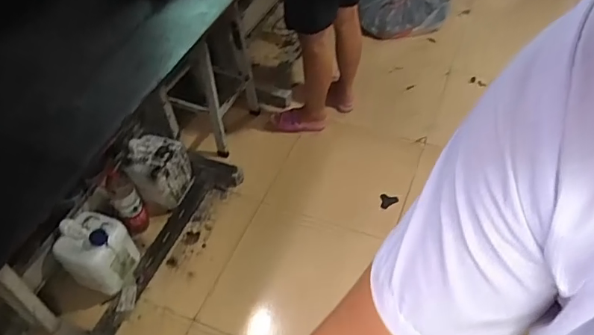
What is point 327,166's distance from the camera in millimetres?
1909

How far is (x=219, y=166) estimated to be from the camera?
1815mm

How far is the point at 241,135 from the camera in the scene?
1.99 m

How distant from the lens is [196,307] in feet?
5.32

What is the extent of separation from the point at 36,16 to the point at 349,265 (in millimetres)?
1103

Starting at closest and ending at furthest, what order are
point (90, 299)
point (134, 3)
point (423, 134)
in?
point (134, 3)
point (90, 299)
point (423, 134)

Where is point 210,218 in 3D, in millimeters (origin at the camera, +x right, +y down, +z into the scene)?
(-310, 184, 1767)

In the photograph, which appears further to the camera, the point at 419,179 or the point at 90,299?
the point at 419,179

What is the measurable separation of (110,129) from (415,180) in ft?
3.84

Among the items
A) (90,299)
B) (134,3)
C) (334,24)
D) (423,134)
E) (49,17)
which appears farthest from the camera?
(423,134)

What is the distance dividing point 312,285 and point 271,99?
0.81 metres

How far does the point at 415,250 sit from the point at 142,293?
57.03 inches

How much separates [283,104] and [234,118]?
222 millimetres

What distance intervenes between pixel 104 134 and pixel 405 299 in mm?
1269

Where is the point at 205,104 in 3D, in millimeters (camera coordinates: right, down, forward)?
(-344, -237, 1848)

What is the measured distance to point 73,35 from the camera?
1176 mm

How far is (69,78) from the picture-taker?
1.28m

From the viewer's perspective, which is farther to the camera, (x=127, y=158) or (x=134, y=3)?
(x=127, y=158)

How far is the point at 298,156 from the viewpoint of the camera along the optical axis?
1.95 metres

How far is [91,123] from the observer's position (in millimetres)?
1382

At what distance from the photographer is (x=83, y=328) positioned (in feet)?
4.98

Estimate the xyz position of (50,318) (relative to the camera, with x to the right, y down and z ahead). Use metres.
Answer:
(-0.706, 0.433, 1.406)

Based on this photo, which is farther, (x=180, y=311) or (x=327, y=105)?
(x=327, y=105)
